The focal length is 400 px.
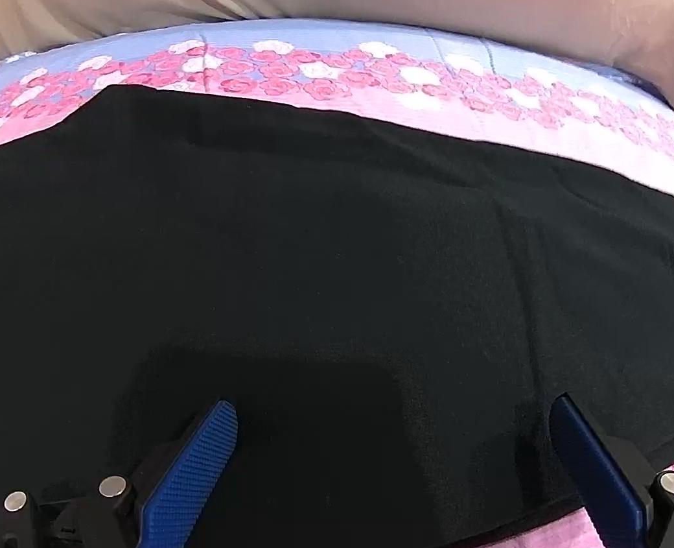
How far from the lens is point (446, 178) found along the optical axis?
19.3 cm

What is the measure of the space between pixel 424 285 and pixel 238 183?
0.095m

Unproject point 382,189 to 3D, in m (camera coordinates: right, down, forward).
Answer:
(0.021, -0.040, 0.183)

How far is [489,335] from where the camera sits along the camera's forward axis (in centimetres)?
14.2

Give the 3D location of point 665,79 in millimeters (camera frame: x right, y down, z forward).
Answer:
(503, -323, 414)

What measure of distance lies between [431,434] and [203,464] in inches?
2.82

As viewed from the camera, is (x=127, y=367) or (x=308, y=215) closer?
(x=127, y=367)

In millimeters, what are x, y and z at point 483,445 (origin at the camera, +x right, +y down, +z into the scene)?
(47, 57, 117)

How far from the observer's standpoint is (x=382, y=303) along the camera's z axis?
147 mm

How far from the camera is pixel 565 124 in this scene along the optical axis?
322 mm

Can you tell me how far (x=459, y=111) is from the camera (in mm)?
305

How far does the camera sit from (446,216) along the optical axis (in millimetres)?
175

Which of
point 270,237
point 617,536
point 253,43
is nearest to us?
point 617,536

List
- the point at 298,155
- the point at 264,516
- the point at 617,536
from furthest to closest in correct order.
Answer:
1. the point at 298,155
2. the point at 264,516
3. the point at 617,536

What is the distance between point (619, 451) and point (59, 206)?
235mm

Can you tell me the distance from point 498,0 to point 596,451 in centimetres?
47.9

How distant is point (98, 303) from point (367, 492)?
0.117 meters

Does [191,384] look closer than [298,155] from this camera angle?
Yes

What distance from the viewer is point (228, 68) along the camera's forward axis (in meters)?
0.324

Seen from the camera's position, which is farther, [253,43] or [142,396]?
[253,43]

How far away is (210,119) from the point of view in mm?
206

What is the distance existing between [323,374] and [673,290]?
0.621 feet

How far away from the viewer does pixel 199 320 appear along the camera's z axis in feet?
0.444
